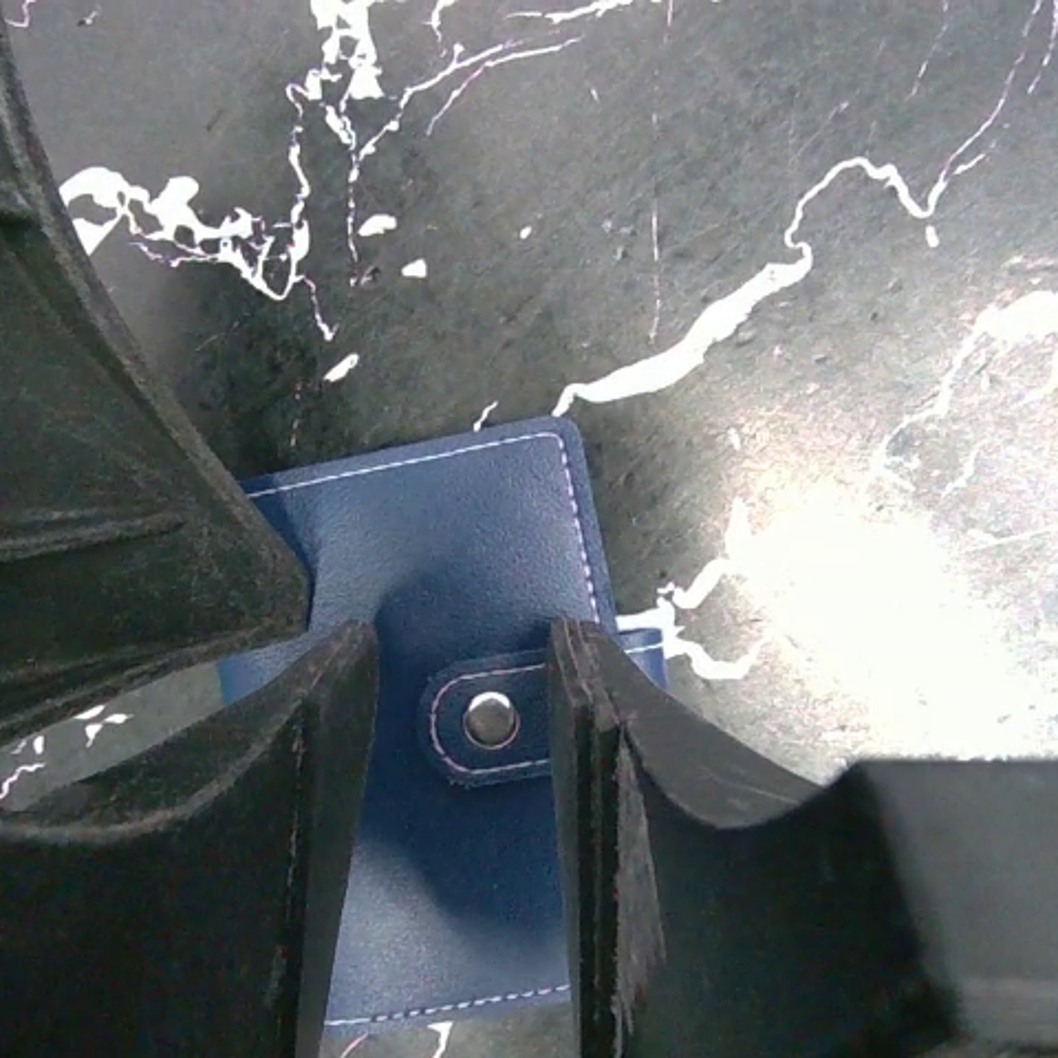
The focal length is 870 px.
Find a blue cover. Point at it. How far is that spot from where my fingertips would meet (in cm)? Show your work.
Where the fingertips would meet: at (461, 635), depth ≈ 14.9 cm
Blue cover: at (455, 541), depth ≈ 15.5 cm
Ahead = object depth − fingertip depth = 15.5 − 14.9 = 0.6 cm
Right of the fingertips ≈ -0.1 cm
Down from the fingertips ≈ -1.6 cm
Straight-line distance = √(ahead² + right² + down²) = √(0.6² + (-0.1)² + (-1.6)²) = 1.7 cm
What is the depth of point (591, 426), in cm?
16.4
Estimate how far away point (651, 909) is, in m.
0.068
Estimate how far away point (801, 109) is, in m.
0.155
